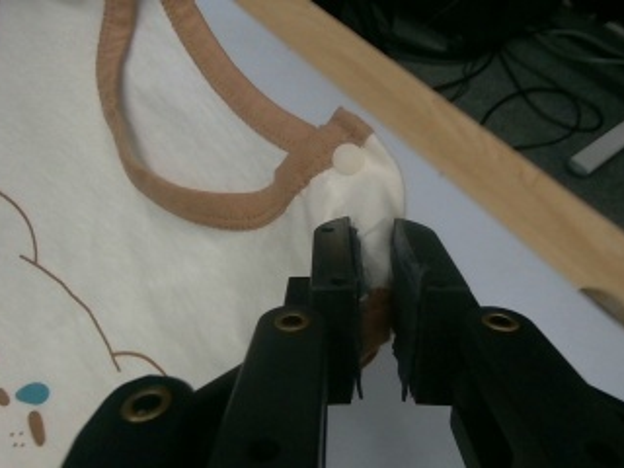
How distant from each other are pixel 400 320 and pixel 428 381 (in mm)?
14

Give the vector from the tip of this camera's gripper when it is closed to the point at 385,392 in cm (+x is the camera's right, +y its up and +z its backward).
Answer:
(2.7, -7.9, -11.8)

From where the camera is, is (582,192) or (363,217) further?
(582,192)

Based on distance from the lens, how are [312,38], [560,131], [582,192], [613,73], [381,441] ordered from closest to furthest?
[381,441]
[312,38]
[582,192]
[560,131]
[613,73]

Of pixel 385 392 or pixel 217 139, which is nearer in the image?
pixel 217 139

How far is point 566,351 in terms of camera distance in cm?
25.0

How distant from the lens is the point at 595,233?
329 millimetres

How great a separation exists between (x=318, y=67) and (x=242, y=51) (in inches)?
3.02

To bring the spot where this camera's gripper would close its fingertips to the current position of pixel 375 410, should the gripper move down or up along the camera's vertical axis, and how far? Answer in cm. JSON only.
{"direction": "down", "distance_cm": 8.6}

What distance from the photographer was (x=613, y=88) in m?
1.459

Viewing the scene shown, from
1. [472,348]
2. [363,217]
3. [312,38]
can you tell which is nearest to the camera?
[472,348]

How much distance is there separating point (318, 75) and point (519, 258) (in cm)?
23.6

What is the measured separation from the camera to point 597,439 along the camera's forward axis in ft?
0.152

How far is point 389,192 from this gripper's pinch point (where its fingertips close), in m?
0.021

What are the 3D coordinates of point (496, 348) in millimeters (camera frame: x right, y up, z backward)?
(28, -17, -63)

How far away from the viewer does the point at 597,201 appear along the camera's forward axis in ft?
3.799

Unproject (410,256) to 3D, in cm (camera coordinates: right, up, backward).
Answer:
(2.0, -0.5, -8.6)

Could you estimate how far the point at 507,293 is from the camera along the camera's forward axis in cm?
27.0

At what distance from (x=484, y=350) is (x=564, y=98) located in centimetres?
166.2

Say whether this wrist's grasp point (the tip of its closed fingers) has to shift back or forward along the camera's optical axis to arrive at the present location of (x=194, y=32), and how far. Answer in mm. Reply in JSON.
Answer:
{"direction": "forward", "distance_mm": 56}

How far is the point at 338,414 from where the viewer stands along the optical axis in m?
0.222

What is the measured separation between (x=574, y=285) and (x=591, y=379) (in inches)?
3.12

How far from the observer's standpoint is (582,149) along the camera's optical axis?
1.277 metres

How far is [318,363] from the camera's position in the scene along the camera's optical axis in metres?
0.061

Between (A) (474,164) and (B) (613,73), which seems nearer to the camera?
(A) (474,164)

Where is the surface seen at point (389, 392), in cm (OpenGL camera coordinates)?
(4.2, -8.7, -23.0)

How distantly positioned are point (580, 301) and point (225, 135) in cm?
25.0
